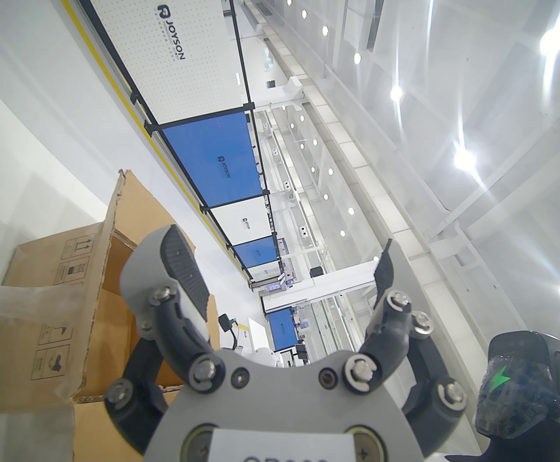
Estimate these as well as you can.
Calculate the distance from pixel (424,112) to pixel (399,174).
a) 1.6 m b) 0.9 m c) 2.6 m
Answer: a)
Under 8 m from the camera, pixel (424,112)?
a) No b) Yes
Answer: b)
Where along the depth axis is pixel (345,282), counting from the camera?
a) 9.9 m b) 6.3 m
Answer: b)
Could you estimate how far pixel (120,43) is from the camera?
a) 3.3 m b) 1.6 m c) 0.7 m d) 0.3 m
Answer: b)
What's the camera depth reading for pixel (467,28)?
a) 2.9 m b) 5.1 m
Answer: a)
